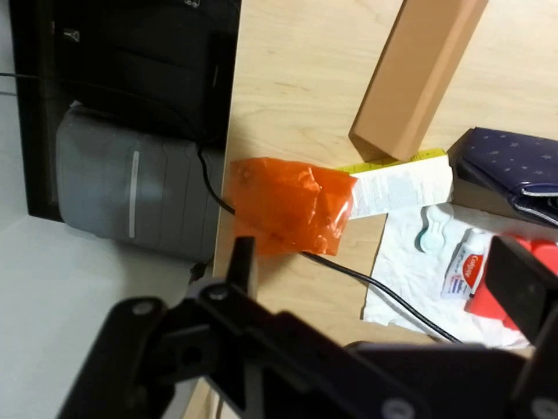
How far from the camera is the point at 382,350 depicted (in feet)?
0.317

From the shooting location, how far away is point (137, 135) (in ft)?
3.620

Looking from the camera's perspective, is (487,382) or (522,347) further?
(522,347)

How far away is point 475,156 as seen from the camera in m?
0.404

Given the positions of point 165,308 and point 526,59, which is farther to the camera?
point 526,59

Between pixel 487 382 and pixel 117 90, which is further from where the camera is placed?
pixel 117 90

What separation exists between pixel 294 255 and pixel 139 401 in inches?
17.81

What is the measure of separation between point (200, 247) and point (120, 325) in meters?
1.087

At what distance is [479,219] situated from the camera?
47.6 cm

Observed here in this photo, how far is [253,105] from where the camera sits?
46.6 centimetres

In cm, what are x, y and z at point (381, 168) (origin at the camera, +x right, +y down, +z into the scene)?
(10.7, -4.3, 44.0)

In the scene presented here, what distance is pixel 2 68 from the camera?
1126 millimetres

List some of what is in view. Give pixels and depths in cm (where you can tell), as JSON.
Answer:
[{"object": "black cable", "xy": [385, 290]}, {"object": "orange plastic bag", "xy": [286, 203], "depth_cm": 45.7}, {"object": "white-yellow box", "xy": [400, 183], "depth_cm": 44.2}, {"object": "case", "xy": [417, 75], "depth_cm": 38.4}]

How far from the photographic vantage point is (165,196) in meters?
1.129

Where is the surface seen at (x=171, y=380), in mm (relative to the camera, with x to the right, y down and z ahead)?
(-28, 45, 113)

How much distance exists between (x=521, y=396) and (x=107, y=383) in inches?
2.99

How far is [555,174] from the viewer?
349 millimetres

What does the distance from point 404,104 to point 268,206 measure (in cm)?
17.7
